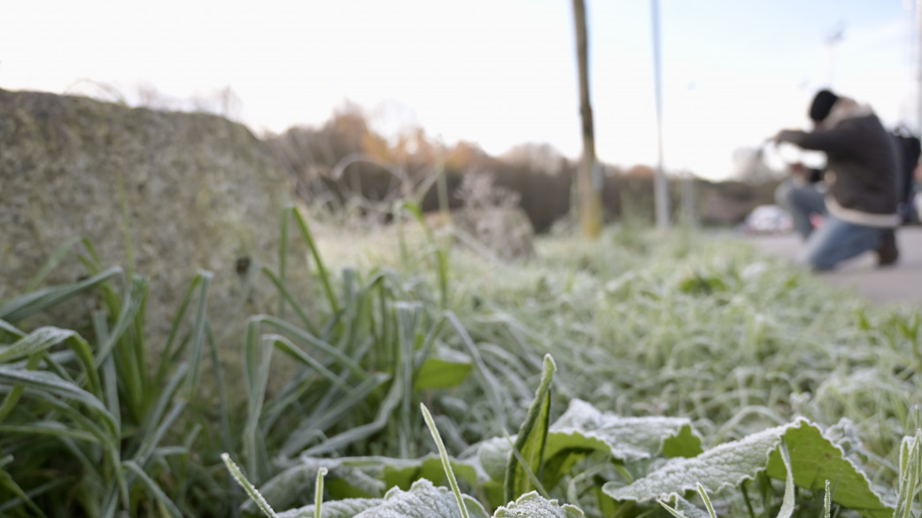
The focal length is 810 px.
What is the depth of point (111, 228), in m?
1.371
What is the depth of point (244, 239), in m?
1.536
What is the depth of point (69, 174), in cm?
133.5
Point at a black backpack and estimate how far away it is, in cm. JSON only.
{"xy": [907, 166], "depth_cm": 436.8}
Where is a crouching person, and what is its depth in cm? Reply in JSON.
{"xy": [851, 181], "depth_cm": 388.5}
